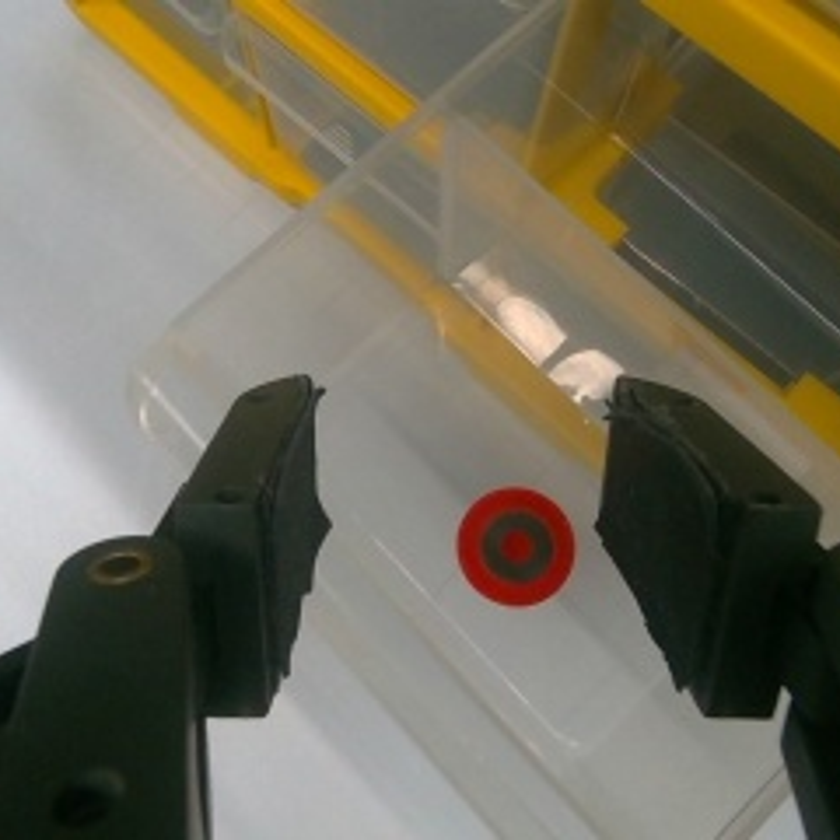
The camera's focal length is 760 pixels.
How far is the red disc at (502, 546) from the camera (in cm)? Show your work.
Actual size ≈ 2.8 cm
Edge pixels: (456, 546), (572, 546)
Size in pixels = 572 - 456 = 116 px
Distance = focal length * actual size / size in pixels = 760 * 2.8 / 116 = 18.3 cm
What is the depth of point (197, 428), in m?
0.115
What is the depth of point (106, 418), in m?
0.324
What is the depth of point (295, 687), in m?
0.297
